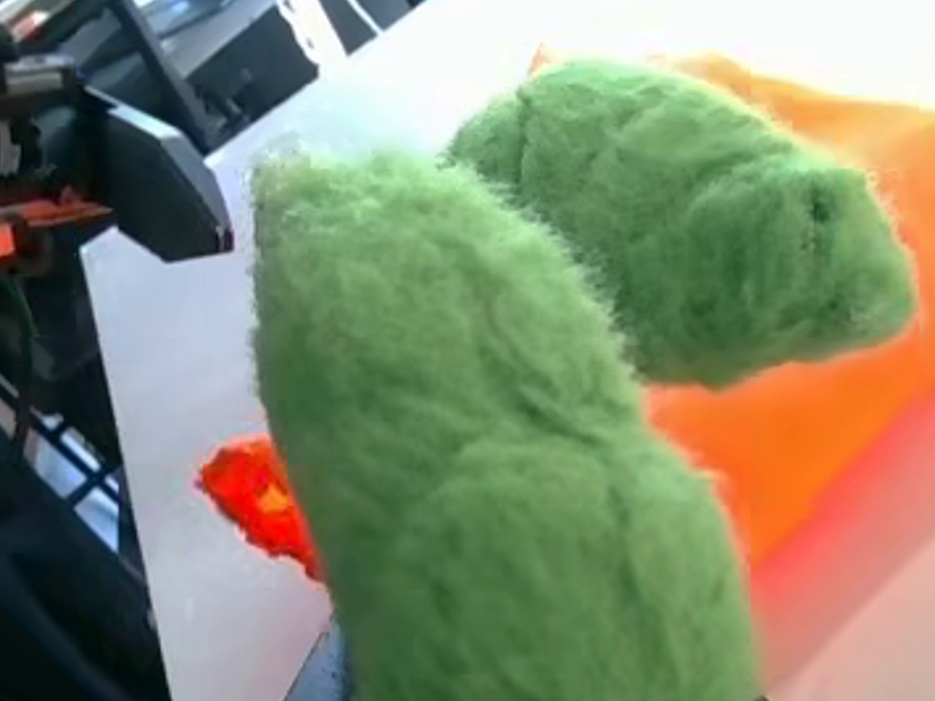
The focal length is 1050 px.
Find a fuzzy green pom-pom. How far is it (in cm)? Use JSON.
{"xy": [744, 254], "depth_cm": 7.8}
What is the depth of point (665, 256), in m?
0.081
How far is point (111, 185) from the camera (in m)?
0.240
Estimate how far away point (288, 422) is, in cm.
6.2
